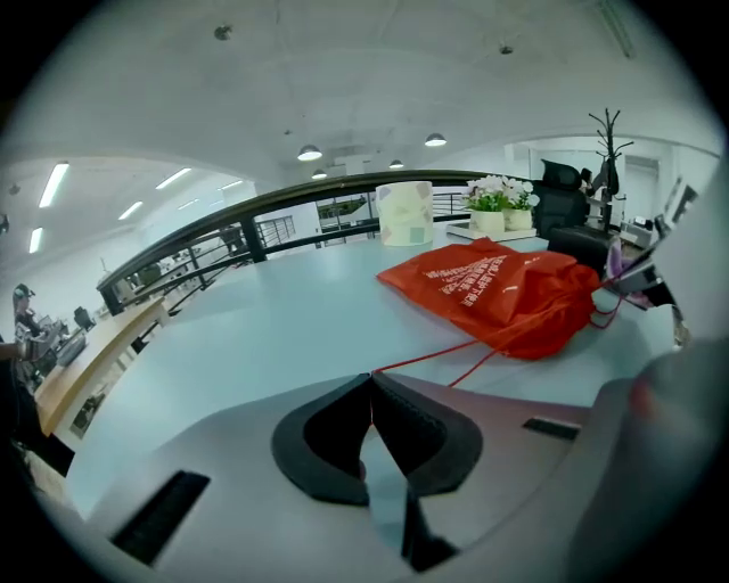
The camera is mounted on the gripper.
The spot at pixel (408, 182) or the spot at pixel (304, 368), farther from camera?
The more distant is the spot at pixel (408, 182).
How much more depth does the spot at pixel (375, 229) have than the spot at pixel (306, 334)?
The spot at pixel (375, 229) is farther by 529 mm.
Distance of the spot at pixel (375, 229) relative to the spot at pixel (212, 325)?
It's about 673 mm.
What's farther from the viewpoint: the spot at pixel (435, 240) or the spot at pixel (212, 325)?
The spot at pixel (435, 240), by depth.
For this image, is the spot at pixel (304, 238) less than 1600 mm away from the camera? (Y/N)
Y
